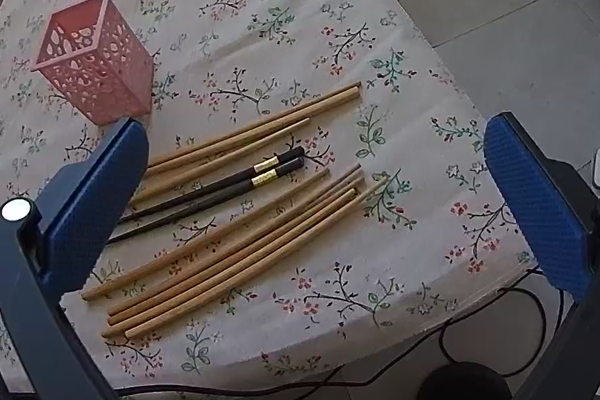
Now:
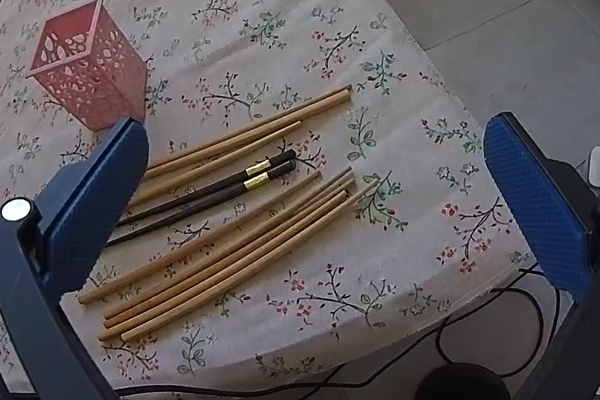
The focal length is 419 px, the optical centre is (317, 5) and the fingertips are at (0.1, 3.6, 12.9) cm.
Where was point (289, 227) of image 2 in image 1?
[297, 225]
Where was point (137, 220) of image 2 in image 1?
[142, 216]
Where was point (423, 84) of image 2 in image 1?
[433, 82]
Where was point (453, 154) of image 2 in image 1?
[463, 152]
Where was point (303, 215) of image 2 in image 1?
[311, 213]
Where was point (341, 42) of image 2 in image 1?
[350, 38]
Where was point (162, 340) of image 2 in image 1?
[166, 337]
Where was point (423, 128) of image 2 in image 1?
[432, 126]
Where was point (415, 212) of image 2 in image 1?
[424, 211]
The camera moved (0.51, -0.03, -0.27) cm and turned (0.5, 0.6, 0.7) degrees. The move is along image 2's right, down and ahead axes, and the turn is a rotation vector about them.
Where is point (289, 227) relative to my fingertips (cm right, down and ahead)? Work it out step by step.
Match in image 1: (297, 225)
Lens distortion: too large to triangulate
Estimated depth ≈ 27.1 cm
Right of the camera ≈ -2.0 cm
Down from the camera ≈ 16.0 cm
From the fingertips = (right, down, depth) - fingertips = (-2.0, 16.0, 27.1) - (0.1, 3.6, 12.9) = (-2.1, 12.4, 14.2) cm
Between the fingers? no
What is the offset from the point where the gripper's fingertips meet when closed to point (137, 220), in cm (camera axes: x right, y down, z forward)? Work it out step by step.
Match in image 1: (142, 216)
Lens distortion: too large to triangulate
Estimated depth ≈ 29.5 cm
Right of the camera ≈ -15.1 cm
Down from the camera ≈ 18.0 cm
From the fingertips = (right, down, depth) - fingertips = (-15.1, 18.0, 29.5) - (0.1, 3.6, 12.9) = (-15.2, 14.4, 16.6) cm
Between the fingers? no
